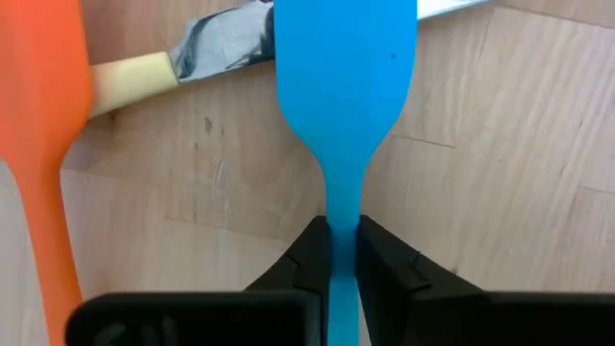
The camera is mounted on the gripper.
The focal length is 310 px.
Q1. If you cropped inward from the left edge of this photo, which would be cut off first, the cream-handled knife seen at 227,39 or the pale handle seen at 129,80?
A1. the pale handle

Q2. Between the cream-handled knife seen at 227,39 and the orange handle seen at 39,185, which has the larger pixel column number, counting from the image's left edge: the cream-handled knife seen at 227,39 or the orange handle seen at 39,185?
A2. the cream-handled knife

Q3. If the photo were rotated 90 degrees clockwise, which would be further left: the orange utensil seen at 45,89 or the orange handle seen at 39,185?
A3. the orange handle

